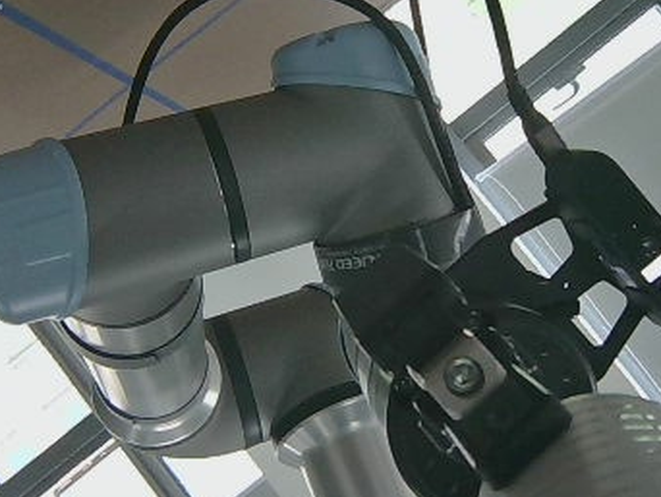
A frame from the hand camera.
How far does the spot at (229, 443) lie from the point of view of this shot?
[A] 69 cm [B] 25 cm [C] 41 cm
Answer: [A] 69 cm
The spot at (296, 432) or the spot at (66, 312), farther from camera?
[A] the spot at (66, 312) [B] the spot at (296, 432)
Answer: [B] the spot at (296, 432)
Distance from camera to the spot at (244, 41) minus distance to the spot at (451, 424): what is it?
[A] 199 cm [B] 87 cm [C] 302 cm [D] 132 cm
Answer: [B] 87 cm
